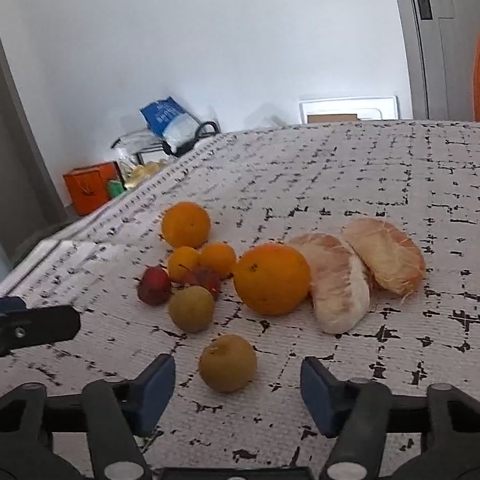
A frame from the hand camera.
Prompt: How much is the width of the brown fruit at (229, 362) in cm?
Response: Approximately 2.8 centimetres.

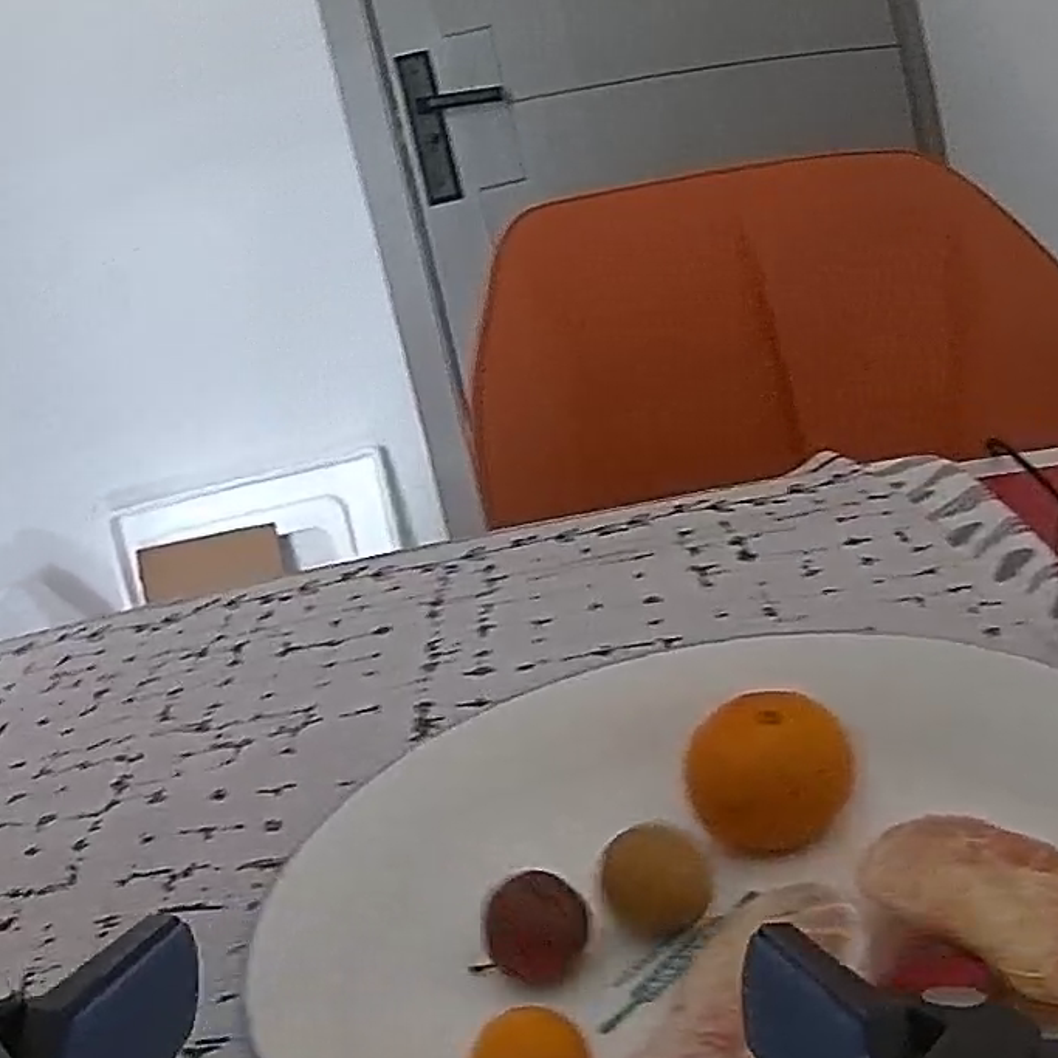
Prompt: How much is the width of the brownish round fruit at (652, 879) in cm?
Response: Approximately 2.5 centimetres.

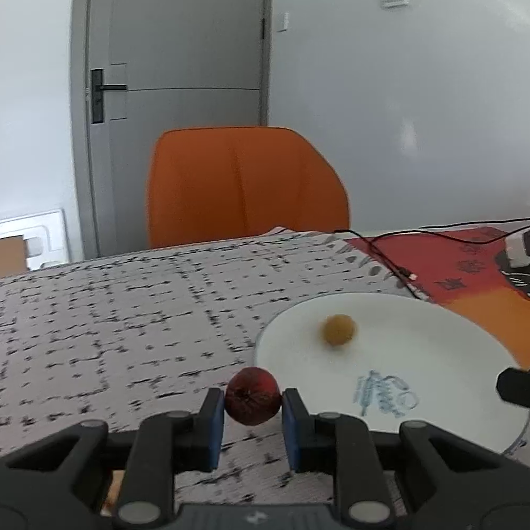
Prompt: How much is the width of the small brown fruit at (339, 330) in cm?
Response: Approximately 3.2 centimetres.

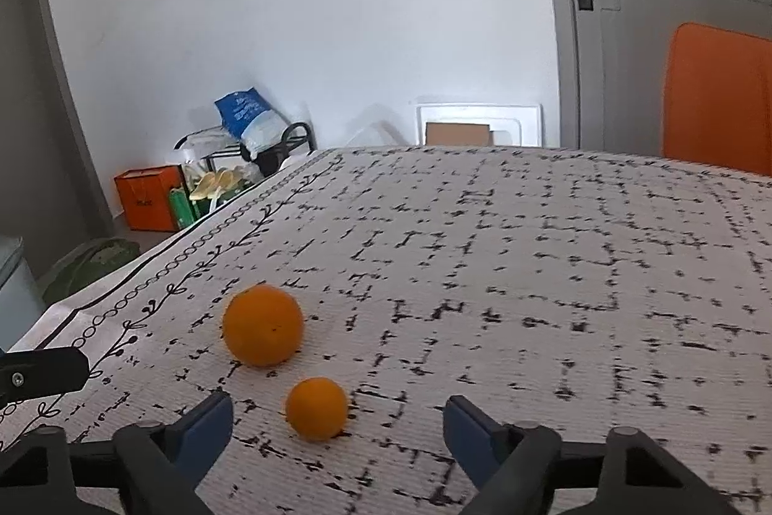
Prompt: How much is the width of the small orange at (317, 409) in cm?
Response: Approximately 2.5 centimetres.

